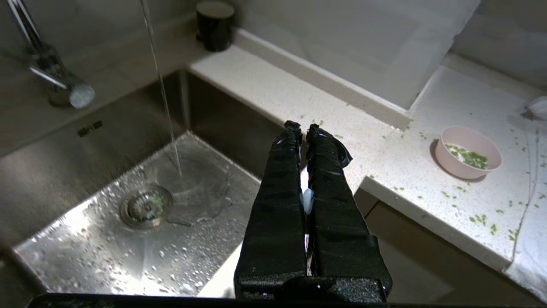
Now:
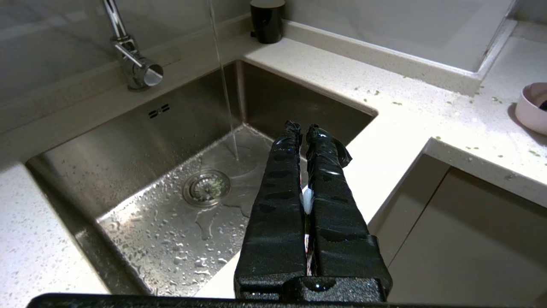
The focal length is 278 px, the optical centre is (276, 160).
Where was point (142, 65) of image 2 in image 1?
[66, 86]
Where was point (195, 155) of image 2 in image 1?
[133, 168]
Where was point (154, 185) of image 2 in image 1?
[87, 204]
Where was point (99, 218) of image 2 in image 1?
[18, 247]
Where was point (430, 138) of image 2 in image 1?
[365, 177]
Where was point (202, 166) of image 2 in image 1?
[142, 180]
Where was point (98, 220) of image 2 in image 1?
[17, 250]
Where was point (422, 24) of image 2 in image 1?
[366, 59]
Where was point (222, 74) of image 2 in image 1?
[161, 86]
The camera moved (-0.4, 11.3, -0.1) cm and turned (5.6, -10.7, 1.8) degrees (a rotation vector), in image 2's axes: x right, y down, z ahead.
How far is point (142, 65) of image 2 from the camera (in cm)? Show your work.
Same point in image 1: (66, 86)
Lens distortion: small
With the camera's turn undone = (66, 86) rotated by (-5.6, 10.7, -1.8) degrees = (140, 126)
Shift in y = 126 - 65 = 61 px
Pixels from centre = 126 - 160 = -34 px
Depth = (focal length · move down - pixels from centre · move ahead) / shift = (278 · 11.3 - (-34) · (-0.1)) / 61 = (3141.4 - 3.4) / 61 = 3138 / 61 = 51.4 cm
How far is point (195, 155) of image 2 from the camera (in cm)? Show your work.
Same point in image 1: (133, 168)
Lens distortion: small
With the camera's turn undone = (133, 168) rotated by (-5.6, 10.7, -1.8) degrees = (193, 197)
Shift in y = 197 - 155 = 42 px
Pixels from centre = 197 - 160 = 37 px
Depth = (focal length · move down - pixels from centre · move ahead) / shift = (278 · 11.3 - 37 · (-0.1)) / 42 = (3141.4 - (-3.7)) / 42 = 3145.1 / 42 = 74.9 cm
